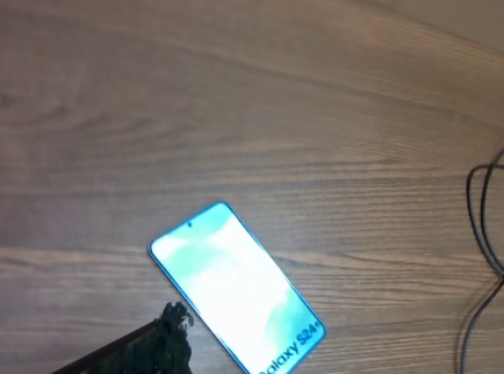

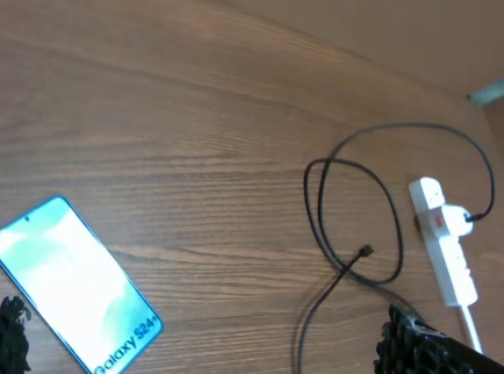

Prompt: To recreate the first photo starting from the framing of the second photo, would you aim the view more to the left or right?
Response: left

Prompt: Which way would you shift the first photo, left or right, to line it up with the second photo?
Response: left

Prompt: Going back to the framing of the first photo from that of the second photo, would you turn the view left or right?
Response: left

